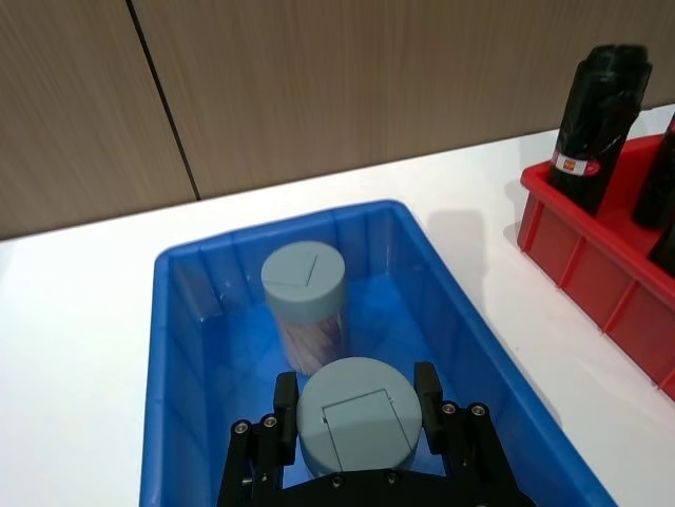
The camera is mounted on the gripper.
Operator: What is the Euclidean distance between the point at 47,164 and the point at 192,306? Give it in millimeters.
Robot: Roughly 220 millimeters.
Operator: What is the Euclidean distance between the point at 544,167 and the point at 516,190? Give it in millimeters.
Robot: Roughly 115 millimeters.
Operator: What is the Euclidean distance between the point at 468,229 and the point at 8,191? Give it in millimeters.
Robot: Roughly 430 millimeters.
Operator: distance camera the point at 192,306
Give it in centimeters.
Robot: Roughly 28.8 centimeters.
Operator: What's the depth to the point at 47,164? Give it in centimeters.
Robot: Roughly 37.6 centimeters.
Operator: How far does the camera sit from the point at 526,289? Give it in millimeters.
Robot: Roughly 330 millimeters.
